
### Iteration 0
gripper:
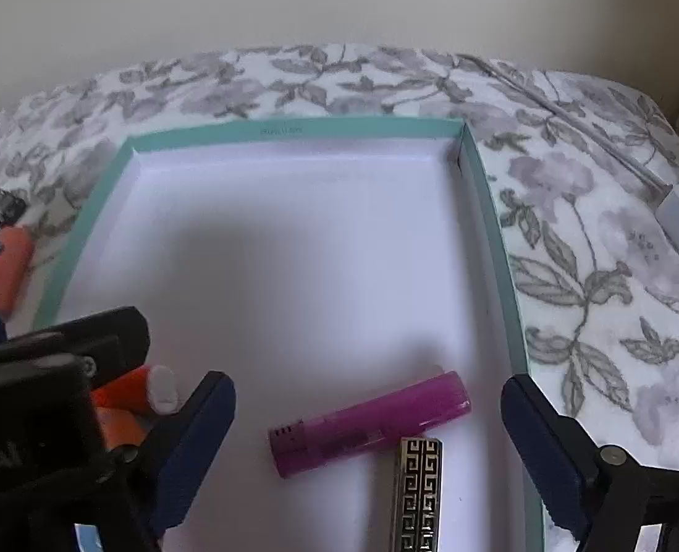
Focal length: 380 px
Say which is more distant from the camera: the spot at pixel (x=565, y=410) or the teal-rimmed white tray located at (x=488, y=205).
The more distant is the teal-rimmed white tray located at (x=488, y=205).

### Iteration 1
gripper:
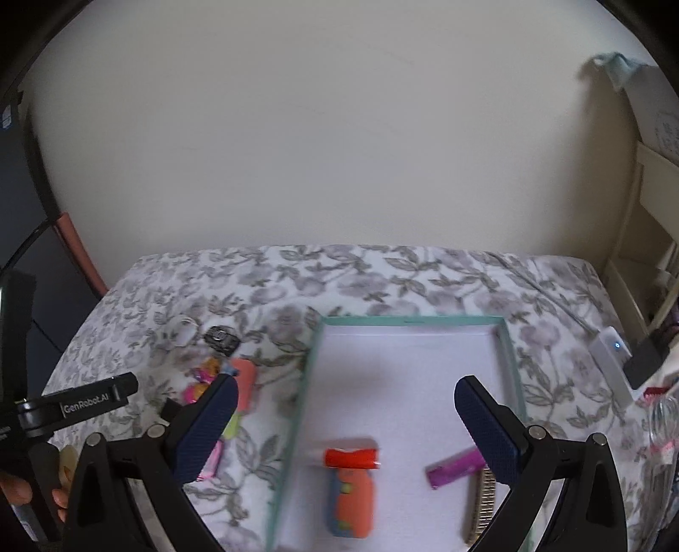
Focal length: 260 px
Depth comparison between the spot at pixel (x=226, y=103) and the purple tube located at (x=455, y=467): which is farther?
I'd go with the spot at pixel (x=226, y=103).

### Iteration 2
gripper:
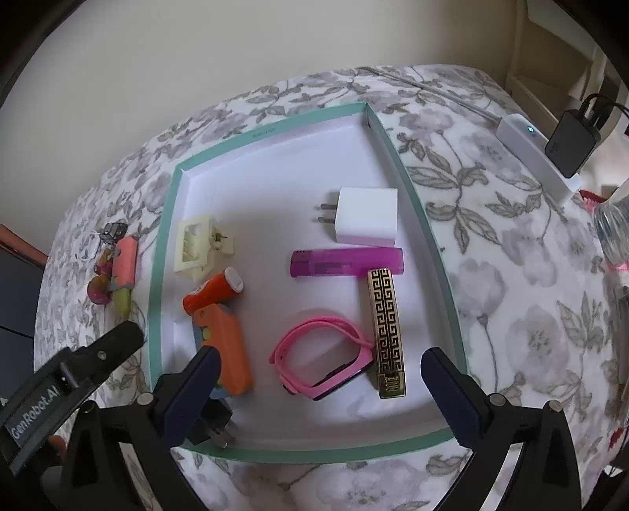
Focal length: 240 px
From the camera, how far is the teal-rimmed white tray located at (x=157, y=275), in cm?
The depth is 18.9 centimetres.
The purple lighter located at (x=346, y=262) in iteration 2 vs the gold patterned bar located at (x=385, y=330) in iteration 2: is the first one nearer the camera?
no
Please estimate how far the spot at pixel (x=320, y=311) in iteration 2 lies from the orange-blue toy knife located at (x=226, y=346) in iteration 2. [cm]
7.1 centimetres
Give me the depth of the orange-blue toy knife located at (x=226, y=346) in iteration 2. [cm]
Close to 15.4 centimetres.
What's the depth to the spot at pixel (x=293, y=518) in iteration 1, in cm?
Somewhere near 18.1 centimetres.
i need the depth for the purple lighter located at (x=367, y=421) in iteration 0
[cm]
Approximately 13.7 centimetres.
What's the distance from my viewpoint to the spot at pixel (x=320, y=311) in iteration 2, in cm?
Looks like 16.9 centimetres.
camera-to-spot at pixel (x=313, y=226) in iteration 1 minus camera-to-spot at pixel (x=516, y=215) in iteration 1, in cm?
The spot at pixel (x=313, y=226) in iteration 1 sits 13.2 centimetres further back.
